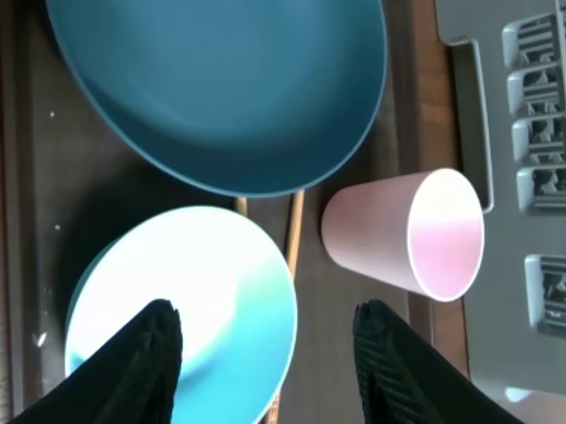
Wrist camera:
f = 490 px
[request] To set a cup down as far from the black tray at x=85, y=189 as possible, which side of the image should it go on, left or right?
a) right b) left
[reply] a
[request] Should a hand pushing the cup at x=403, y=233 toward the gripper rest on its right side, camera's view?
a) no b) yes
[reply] b
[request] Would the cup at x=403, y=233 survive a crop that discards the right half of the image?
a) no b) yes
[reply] a
